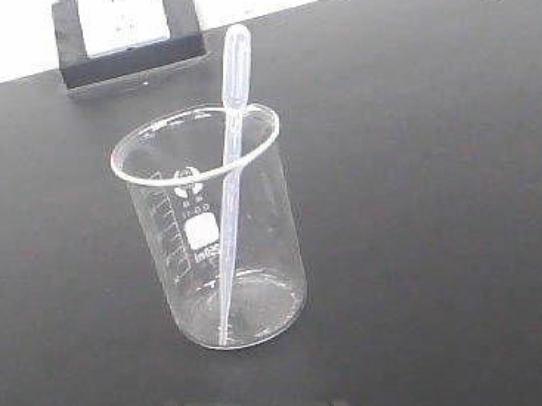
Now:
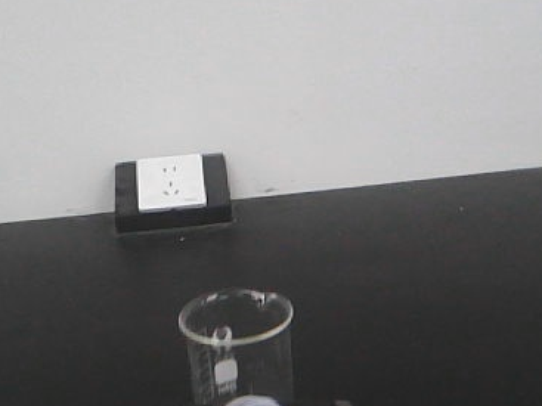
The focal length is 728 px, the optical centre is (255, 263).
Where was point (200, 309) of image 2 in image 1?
[144, 143]
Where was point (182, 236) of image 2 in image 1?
[146, 81]
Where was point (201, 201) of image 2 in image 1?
[163, 33]
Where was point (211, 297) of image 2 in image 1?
[159, 125]
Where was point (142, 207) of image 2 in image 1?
[91, 51]
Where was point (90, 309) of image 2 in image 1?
[35, 180]
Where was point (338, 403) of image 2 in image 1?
on the gripper
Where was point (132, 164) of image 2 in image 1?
[71, 0]
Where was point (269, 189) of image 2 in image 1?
[248, 11]
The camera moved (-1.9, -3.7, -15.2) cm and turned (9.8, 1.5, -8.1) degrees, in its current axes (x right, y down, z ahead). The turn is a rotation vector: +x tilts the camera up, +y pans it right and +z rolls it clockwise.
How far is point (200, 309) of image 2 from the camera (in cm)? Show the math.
In image 1: (144, 143)
Lens distortion: small
Corrected for the turn = (144, 143) rotated by (-9.8, -1.5, 8.1) degrees = (135, 252)
Shift in x = 135 - 200 = -65 px
Pixels from centre = 135 - 255 = -120 px
Depth = (focal length · move right - pixels from centre · move ahead) / shift = (728 · (-1.9) - (-120) · (-15.2)) / (-65) = (-1383.2 - 1824) / (-65) = -3207.2 / (-65) = 49.3 cm
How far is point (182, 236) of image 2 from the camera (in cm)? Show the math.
In image 1: (146, 81)
Lens distortion: small
Corrected for the turn = (146, 81) rotated by (-9.8, -1.5, 8.1) degrees = (147, 194)
Shift in y = 194 - 236 = -42 px
Pixels from centre = 194 - 263 = -69 px
Depth = (focal length · move down - pixels from centre · move ahead) / shift = (728 · (-3.7) - (-69) · (-15.2)) / (-42) = (-2693.6 - 1048.8) / (-42) = -3742.4 / (-42) = 89.1 cm
